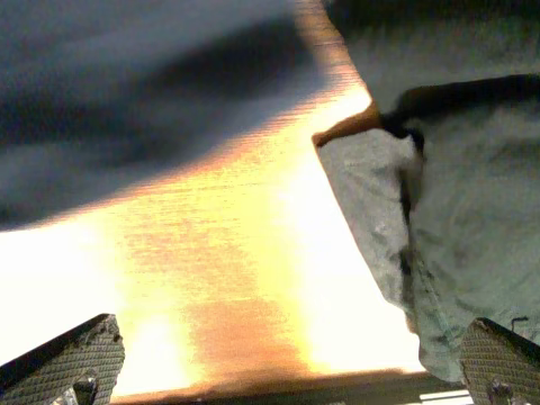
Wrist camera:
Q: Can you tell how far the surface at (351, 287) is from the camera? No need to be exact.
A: 12 in.
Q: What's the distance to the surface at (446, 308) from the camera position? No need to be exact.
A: 11 in.
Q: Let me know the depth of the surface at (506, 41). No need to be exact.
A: 7 in.
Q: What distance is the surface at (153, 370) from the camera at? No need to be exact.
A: 14 in.
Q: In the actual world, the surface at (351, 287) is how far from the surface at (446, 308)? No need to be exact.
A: 3 in.
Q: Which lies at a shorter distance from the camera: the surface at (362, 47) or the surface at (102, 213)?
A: The surface at (362, 47).
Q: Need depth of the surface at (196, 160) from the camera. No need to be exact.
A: 9 in.
